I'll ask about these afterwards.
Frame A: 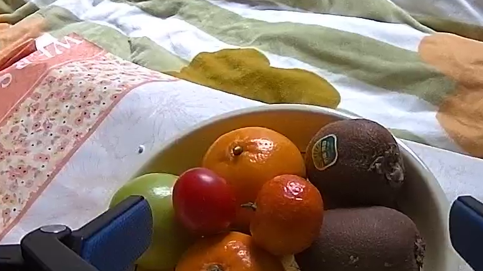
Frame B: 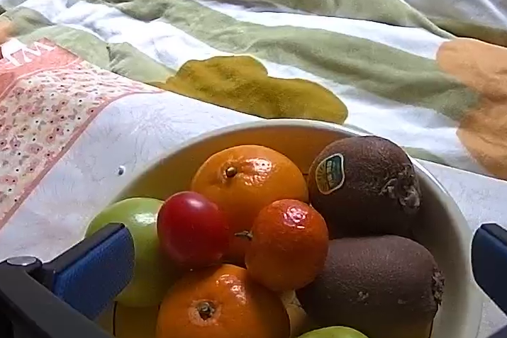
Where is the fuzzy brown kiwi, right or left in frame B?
right

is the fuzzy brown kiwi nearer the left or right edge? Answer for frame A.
right

